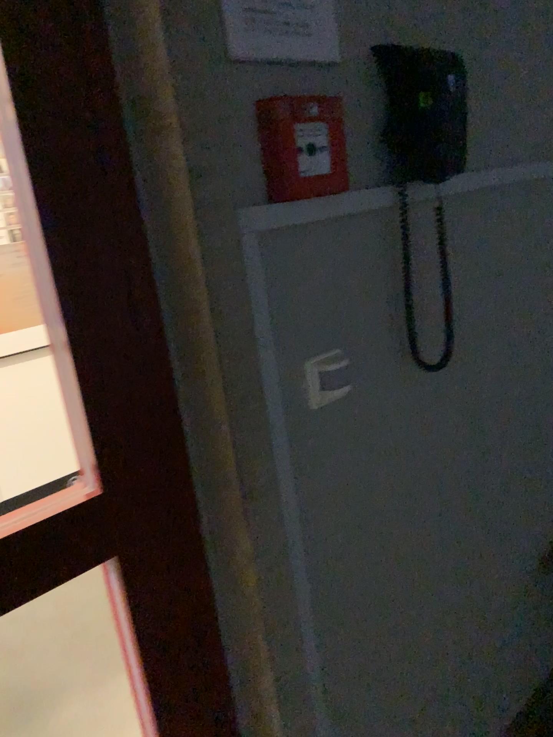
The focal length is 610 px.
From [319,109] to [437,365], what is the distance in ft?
1.84

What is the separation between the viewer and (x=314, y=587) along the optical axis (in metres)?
1.01

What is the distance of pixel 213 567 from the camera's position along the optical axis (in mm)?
910

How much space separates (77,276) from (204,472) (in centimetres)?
33

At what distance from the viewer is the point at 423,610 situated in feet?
4.16

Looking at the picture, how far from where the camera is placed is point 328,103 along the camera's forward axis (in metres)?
0.89

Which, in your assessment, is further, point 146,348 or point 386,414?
point 386,414

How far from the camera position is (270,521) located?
892 mm

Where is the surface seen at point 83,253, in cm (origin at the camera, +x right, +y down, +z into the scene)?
(-23, -13, 74)

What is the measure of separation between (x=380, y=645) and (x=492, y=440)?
0.52 m

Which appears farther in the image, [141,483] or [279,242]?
[279,242]

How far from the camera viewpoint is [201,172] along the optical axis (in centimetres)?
75

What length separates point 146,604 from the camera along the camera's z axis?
2.76ft

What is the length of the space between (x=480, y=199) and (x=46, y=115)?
3.03 ft

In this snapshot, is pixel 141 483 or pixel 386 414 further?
pixel 386 414

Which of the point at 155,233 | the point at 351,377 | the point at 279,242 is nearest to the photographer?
the point at 155,233

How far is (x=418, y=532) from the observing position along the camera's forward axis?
1226 millimetres

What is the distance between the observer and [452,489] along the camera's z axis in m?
1.30

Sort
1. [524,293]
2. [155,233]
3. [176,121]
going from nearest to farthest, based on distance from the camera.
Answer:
1. [176,121]
2. [155,233]
3. [524,293]

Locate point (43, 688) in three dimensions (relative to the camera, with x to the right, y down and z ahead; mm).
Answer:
(-761, 1075, 2006)

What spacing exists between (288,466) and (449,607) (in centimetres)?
67

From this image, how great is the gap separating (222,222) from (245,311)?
12cm

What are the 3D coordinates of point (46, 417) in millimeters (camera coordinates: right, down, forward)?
(-1339, 334, 3576)
